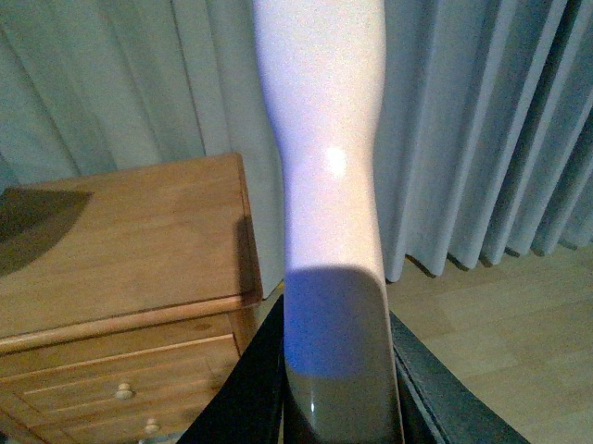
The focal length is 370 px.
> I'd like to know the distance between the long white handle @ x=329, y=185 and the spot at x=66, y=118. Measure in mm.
approximately 801 millimetres
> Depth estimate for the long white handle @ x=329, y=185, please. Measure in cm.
approximately 8.5 centimetres
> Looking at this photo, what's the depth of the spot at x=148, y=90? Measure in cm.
approximately 71.7 centimetres
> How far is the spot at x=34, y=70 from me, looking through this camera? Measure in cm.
approximately 64.8 centimetres
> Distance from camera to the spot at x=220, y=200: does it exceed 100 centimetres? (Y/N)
N
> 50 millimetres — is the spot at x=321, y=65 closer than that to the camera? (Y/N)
N
